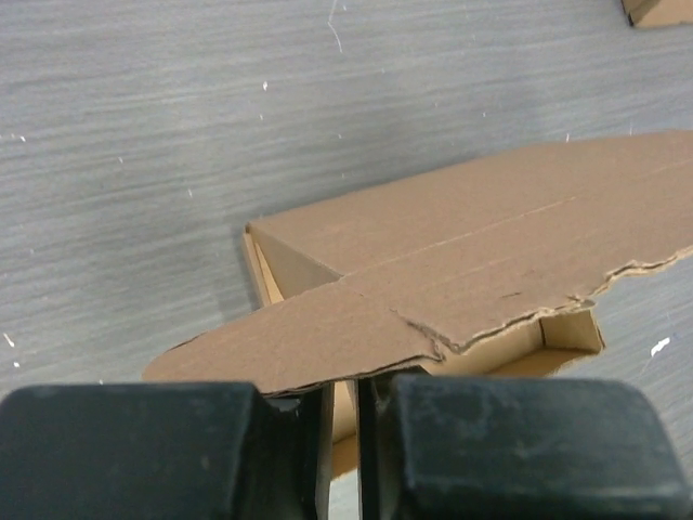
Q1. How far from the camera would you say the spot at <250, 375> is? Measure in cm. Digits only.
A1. 8.6

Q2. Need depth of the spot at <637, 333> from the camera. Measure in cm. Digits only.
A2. 45.2

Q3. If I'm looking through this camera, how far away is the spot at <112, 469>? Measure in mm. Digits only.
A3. 31

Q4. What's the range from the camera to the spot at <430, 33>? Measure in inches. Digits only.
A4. 16.3

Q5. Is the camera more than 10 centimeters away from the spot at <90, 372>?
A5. Yes

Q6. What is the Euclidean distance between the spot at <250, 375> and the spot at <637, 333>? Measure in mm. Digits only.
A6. 497

